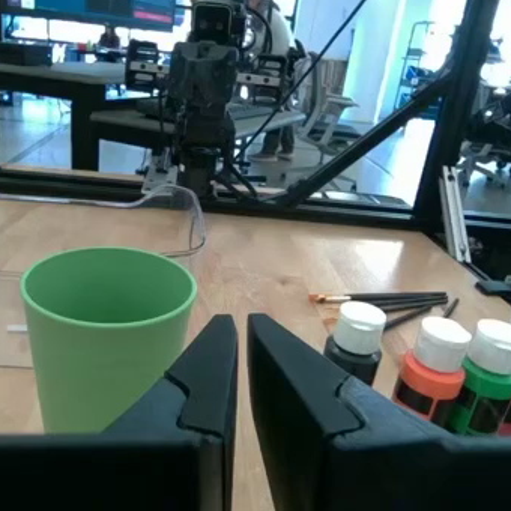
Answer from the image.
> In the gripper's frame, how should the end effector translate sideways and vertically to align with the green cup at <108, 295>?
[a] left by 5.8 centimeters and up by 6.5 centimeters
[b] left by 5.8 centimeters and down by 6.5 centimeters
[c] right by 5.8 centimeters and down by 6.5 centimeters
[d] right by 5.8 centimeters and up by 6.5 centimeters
b
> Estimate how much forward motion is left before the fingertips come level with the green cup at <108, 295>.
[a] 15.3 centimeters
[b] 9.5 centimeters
a
